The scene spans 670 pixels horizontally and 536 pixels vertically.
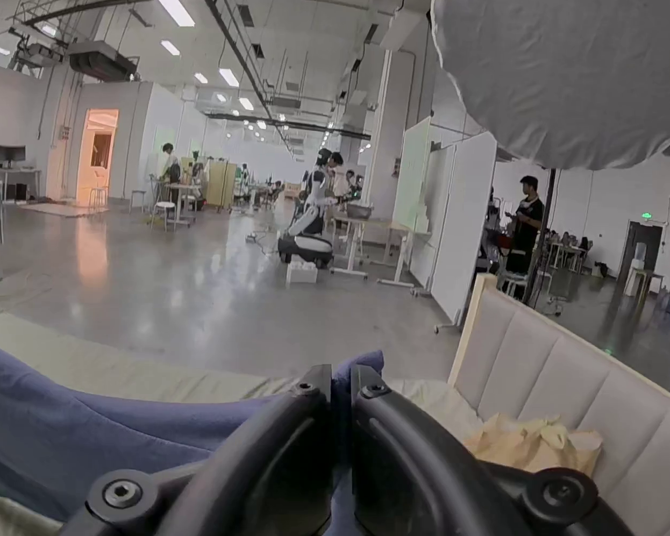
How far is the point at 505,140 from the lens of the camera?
80.9cm

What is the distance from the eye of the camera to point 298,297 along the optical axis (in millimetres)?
2939

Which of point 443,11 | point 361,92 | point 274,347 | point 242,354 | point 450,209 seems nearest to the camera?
point 443,11

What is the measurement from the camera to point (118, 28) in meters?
4.096

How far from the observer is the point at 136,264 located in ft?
9.745

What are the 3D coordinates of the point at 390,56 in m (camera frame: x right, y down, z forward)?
(1.083, -4.117, 4.954)

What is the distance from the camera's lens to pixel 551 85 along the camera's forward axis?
0.594m

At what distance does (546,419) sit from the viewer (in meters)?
0.395

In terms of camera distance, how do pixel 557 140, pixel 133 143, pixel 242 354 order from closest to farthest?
1. pixel 557 140
2. pixel 242 354
3. pixel 133 143

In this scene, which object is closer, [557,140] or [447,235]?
[557,140]

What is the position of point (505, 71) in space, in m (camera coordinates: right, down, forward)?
(0.478, -0.539, 0.644)

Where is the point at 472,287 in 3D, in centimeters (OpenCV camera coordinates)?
(115.5, 17.9, 241.0)

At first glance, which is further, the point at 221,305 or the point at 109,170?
the point at 109,170

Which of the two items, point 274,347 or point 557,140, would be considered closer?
point 557,140

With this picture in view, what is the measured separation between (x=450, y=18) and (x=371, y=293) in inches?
114.66

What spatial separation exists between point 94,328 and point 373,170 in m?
5.030

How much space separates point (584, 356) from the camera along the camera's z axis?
474 mm

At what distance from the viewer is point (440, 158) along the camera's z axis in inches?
135.43

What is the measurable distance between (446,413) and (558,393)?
1.153ft

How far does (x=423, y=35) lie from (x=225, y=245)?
5.623m

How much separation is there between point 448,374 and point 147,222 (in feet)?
17.928

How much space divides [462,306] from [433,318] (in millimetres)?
388

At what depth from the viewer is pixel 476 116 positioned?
31.77 inches
